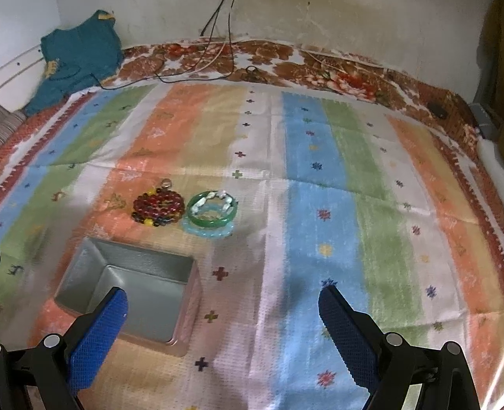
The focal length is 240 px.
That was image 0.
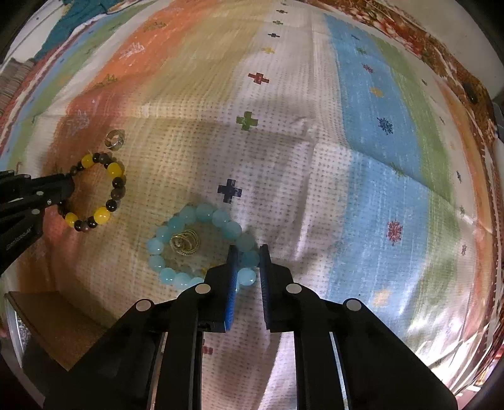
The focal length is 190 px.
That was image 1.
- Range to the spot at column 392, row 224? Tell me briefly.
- Somewhere near 13.3 cm.
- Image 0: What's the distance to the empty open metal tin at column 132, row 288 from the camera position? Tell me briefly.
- Looks like 25.4 cm.
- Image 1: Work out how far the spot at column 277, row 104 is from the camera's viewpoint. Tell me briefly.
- I'd estimate 14.5 cm.
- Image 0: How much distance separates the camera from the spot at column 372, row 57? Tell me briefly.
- The camera is 80.4 cm from the spot at column 372, row 57.
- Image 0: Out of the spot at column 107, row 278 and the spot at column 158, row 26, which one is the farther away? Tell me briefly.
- The spot at column 158, row 26, it's more distant.
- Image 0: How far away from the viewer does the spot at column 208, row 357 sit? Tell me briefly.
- Around 21.2 cm.
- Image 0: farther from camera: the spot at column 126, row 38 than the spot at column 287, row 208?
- yes
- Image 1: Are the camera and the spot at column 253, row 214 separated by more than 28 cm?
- no
